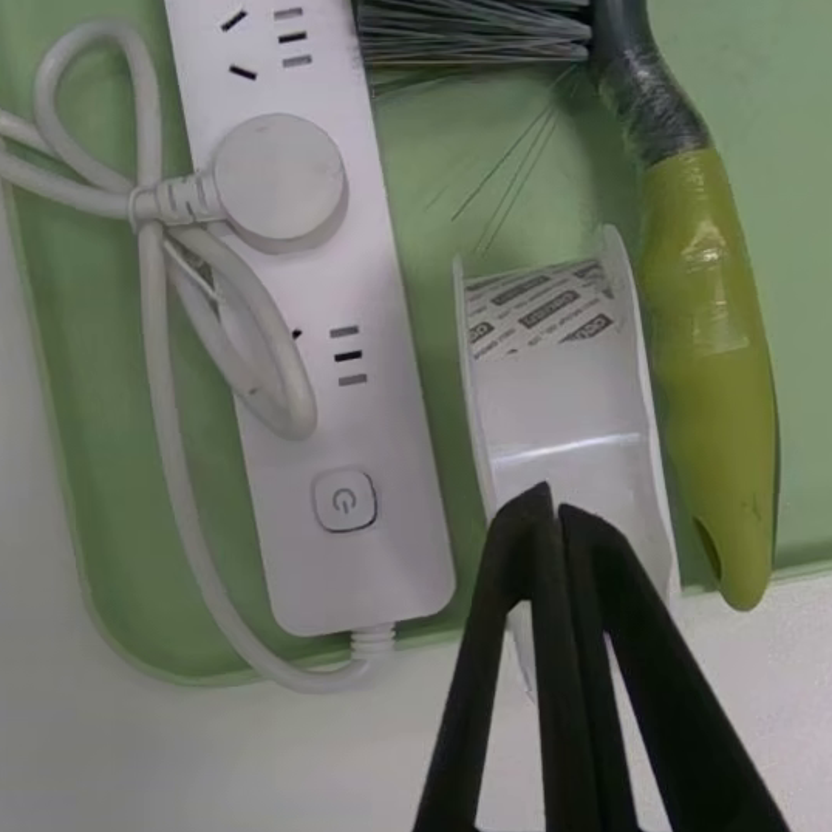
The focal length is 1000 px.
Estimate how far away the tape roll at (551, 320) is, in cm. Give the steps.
True size ≈ 3.5 cm
Edge pixels: (472, 441), (655, 414)
Size in pixels = √((655 - 472)² + (441 - 414)²) = 185 px
Distance from the camera = focal length · true size / size in pixels = 1000 · 3.5 / 185 = 18.9 cm
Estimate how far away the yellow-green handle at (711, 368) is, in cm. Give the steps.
True size ≈ 11.5 cm
Edge pixels: (676, 156), (751, 608)
Size in pixels = √((751 - 676)² + (608 - 156)²) = 458 px
Distance from the camera = focal length · true size / size in pixels = 1000 · 11.5 / 458 = 25.1 cm
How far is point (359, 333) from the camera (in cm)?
25.6
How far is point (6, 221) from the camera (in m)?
0.297
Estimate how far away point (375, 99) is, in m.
0.288
